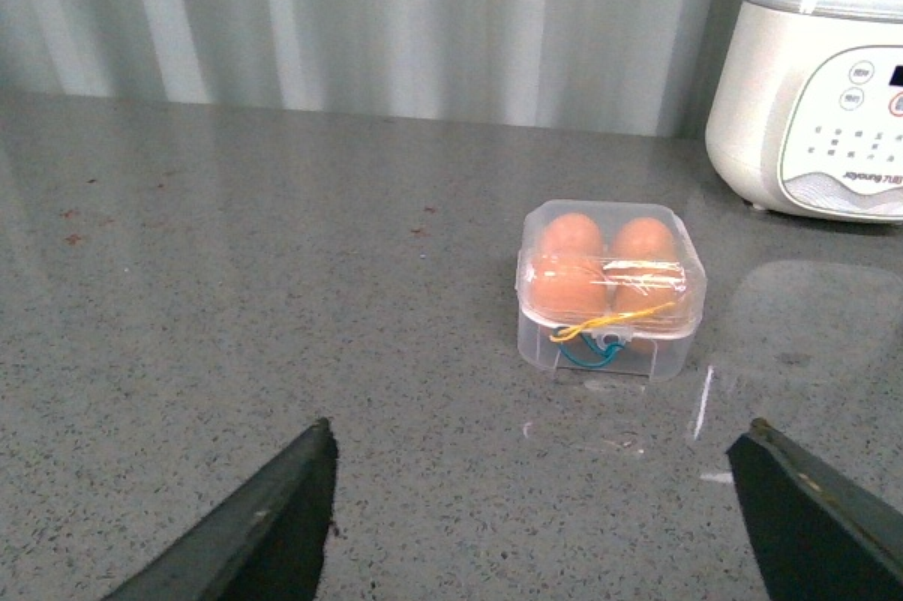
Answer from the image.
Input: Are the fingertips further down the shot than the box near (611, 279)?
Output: yes
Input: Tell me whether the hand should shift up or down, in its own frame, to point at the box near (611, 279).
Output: down
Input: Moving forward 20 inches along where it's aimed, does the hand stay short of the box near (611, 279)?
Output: no
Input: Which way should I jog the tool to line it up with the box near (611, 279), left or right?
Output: right
